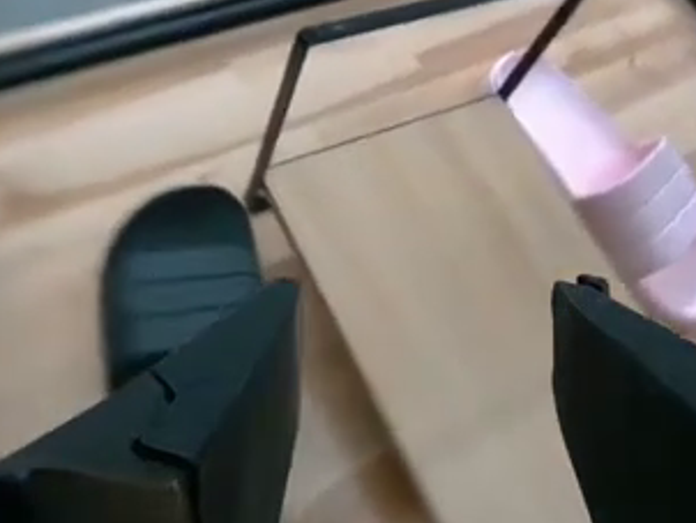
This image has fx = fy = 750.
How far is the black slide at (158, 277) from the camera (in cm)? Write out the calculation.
Physical span ≈ 10.4 cm
Edges: (101, 316), (248, 217)
Apparent span = √((248 - 101)² + (316 - 217)²) = 177 px
Distance = focal length × physical span / apparent span = 750 × 10.4 / 177 = 44.1 cm
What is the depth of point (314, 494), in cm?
43.1
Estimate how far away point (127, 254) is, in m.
0.430
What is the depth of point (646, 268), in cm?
53.7
